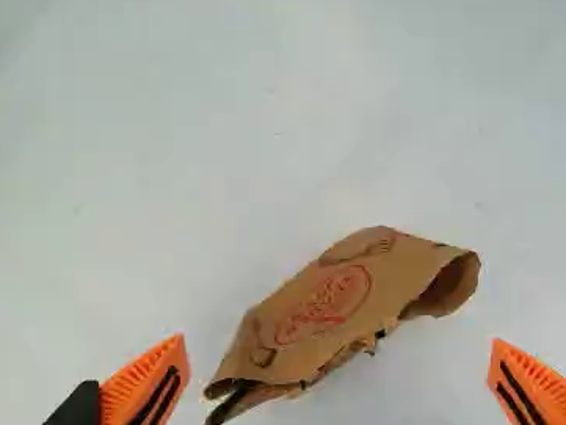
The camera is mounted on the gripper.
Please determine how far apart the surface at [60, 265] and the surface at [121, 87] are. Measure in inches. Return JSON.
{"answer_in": 16.1}

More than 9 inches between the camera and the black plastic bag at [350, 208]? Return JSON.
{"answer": null}

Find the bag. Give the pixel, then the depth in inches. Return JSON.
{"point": [333, 311], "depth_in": 21.6}

